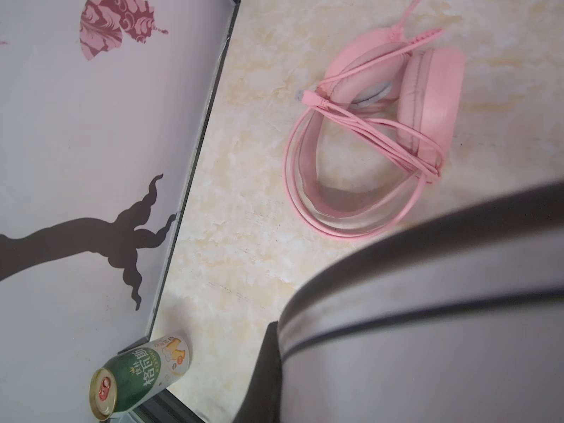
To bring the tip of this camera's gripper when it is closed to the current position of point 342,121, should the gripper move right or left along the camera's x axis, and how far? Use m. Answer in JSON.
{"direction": "right", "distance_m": 0.066}

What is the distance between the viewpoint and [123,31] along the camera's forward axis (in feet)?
1.15

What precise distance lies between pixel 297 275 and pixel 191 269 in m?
0.20

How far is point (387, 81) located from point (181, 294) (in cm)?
42.5

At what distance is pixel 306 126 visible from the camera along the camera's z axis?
296 mm

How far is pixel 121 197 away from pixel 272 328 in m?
0.42

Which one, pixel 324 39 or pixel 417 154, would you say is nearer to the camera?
pixel 417 154

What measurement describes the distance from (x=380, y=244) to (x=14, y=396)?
0.55m

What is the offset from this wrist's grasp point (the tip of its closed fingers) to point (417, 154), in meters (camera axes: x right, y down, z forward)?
(0.135, -0.100, 0.137)

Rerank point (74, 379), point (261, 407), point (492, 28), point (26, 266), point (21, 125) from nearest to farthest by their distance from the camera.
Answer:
point (261, 407)
point (492, 28)
point (21, 125)
point (26, 266)
point (74, 379)

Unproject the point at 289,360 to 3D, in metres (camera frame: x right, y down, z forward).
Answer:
(0.002, 0.040, 0.069)

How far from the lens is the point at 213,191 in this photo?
1.361 ft

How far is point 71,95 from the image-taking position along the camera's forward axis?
320 millimetres

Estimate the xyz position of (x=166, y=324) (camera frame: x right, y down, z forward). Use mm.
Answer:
(-203, 185, 427)

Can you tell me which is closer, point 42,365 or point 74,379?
point 42,365

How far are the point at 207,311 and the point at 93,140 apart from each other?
0.30 metres

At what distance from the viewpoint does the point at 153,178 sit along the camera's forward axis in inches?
17.71

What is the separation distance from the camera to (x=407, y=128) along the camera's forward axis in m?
0.21

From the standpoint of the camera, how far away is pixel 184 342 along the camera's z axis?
0.39m

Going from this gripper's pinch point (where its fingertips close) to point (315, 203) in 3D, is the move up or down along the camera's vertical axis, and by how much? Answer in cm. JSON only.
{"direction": "up", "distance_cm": 5.7}

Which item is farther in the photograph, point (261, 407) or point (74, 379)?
point (74, 379)

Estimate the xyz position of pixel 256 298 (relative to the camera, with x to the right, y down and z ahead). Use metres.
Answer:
(-0.037, 0.119, 0.358)

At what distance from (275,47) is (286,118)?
0.418 feet

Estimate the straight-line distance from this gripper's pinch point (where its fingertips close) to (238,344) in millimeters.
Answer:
307

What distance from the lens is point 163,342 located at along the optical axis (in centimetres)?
37.1

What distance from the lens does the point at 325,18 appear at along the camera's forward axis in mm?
358

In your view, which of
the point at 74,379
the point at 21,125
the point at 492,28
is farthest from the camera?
the point at 74,379
